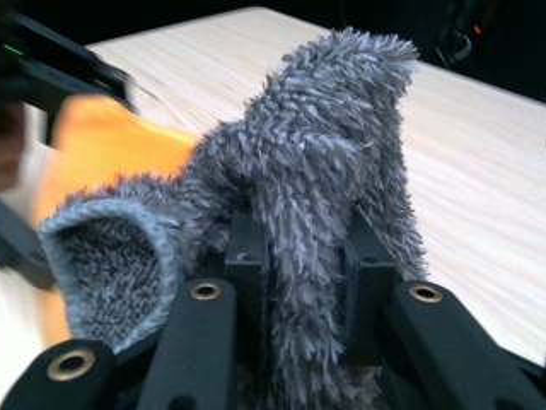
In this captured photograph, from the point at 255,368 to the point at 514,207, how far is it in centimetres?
30.3

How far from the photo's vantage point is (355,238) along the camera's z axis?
82 millimetres

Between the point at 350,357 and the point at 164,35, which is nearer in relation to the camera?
the point at 350,357

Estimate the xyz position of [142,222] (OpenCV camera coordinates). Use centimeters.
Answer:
(-3.3, 0.4, 9.1)

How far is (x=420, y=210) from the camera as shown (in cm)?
29.8

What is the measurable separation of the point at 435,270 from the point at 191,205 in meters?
0.210

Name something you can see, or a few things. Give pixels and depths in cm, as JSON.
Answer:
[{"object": "orange plush", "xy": [108, 144], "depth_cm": 14.9}, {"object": "grey cloth", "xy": [314, 171], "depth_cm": 8.2}]

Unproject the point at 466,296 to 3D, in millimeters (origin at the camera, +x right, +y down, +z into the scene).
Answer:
(122, 58, 240)

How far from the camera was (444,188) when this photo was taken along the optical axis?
320 millimetres

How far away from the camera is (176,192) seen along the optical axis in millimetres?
97

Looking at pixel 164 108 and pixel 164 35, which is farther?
pixel 164 35

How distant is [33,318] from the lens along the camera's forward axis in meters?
0.210

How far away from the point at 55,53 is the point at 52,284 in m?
0.116

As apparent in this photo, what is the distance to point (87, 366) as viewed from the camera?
0.056m

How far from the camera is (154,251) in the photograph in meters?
0.093

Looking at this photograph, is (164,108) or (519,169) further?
(164,108)

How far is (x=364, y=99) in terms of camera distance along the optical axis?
3.46 inches
